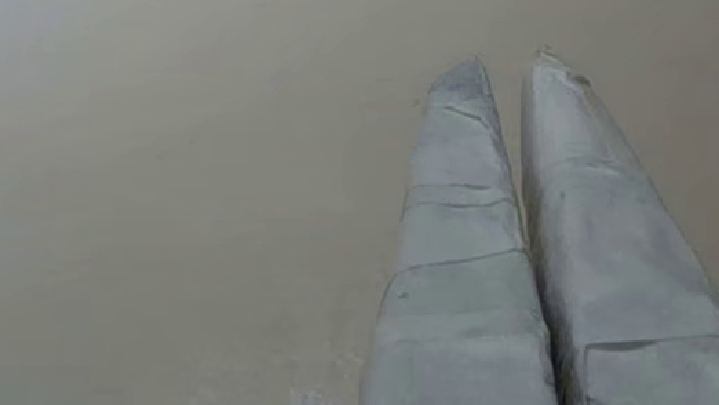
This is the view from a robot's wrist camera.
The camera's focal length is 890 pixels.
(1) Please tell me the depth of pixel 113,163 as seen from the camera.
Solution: 24.7 cm, roughly.
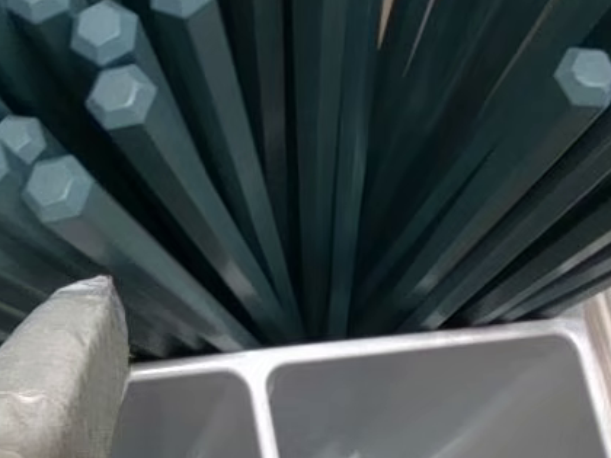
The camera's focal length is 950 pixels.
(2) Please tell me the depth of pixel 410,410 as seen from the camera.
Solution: 22.2 cm, roughly.
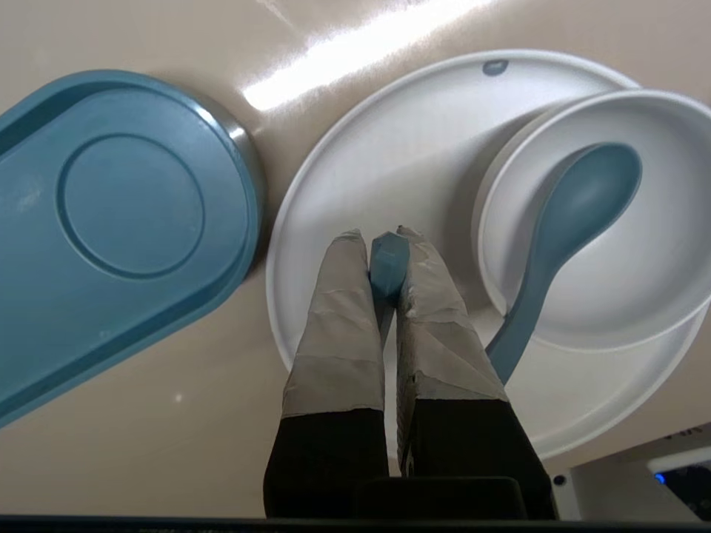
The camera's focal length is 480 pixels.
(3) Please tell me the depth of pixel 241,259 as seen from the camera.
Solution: 22.2 cm, roughly.
